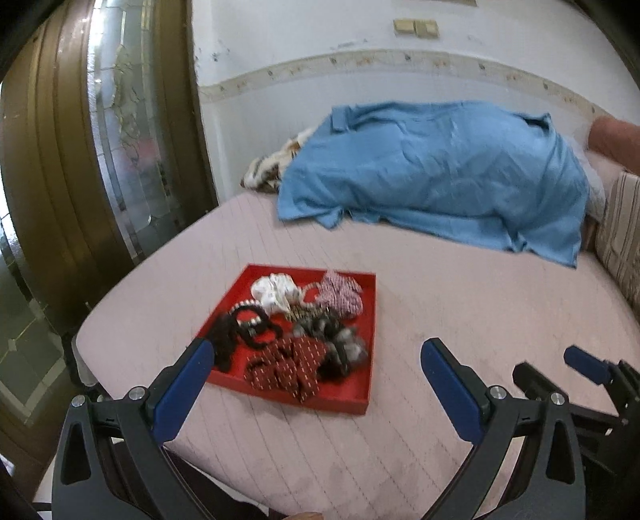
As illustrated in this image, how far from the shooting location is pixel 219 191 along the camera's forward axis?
3.999 ft

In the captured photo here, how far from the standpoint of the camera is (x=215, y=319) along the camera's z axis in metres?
0.338

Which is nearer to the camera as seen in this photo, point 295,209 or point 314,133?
point 295,209

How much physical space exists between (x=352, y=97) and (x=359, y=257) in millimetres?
718

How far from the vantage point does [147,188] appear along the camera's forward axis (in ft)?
2.721

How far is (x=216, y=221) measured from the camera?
2.394ft

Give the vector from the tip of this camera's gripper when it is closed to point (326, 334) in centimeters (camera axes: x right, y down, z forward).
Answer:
(1.1, 4.7, 16.5)

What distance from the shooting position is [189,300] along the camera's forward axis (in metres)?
0.421

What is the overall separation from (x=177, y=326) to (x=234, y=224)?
0.403 meters

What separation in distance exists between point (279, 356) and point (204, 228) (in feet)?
1.965

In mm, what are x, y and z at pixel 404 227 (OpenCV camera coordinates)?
(230, -107, 618)

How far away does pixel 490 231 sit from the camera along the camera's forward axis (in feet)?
1.780

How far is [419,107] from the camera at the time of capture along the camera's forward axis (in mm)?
708

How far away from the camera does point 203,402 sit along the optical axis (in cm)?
25.2

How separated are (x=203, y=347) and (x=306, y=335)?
0.689 ft

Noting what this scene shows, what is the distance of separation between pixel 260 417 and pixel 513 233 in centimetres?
73.8

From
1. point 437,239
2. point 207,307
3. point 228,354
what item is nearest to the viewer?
point 228,354

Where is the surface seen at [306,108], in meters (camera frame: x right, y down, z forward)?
(-0.049, -0.680, 0.888)

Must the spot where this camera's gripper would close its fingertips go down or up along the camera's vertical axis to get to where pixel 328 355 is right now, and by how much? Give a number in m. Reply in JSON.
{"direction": "down", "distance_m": 0.064}

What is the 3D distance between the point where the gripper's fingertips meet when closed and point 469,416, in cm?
8.8

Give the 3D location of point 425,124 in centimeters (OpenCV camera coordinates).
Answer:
(36.1, -48.4, 66.5)

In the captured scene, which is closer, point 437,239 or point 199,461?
point 199,461

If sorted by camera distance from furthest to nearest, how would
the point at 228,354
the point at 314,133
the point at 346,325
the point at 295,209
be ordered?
the point at 314,133 > the point at 295,209 > the point at 346,325 > the point at 228,354

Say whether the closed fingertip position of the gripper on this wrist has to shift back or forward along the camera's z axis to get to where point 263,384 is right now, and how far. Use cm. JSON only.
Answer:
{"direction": "forward", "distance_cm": 8.8}

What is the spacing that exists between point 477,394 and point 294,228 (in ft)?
2.000

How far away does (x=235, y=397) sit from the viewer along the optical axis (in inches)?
10.27

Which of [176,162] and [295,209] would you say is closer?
[295,209]
